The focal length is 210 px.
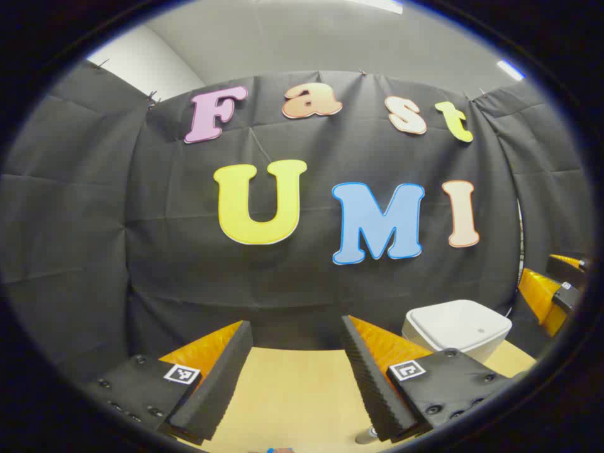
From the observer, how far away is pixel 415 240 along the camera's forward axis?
1.938ft

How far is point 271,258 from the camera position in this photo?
2.010ft

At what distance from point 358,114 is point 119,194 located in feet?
3.35

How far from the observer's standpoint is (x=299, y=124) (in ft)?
2.07

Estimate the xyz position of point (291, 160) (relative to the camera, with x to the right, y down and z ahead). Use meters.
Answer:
(-0.032, -0.248, 0.626)

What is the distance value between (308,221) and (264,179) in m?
0.21

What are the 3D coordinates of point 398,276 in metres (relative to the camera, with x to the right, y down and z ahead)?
(0.327, 0.187, 0.601)

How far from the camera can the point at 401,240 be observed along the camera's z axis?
0.59 m

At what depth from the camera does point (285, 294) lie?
0.61 metres

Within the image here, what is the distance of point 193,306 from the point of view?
58.9 centimetres

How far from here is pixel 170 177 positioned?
619 millimetres

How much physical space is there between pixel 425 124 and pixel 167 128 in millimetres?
1085

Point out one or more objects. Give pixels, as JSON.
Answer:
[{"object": "table", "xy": [288, 389]}]

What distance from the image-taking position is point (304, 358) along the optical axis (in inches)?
22.51

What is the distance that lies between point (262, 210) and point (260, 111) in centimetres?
43.8
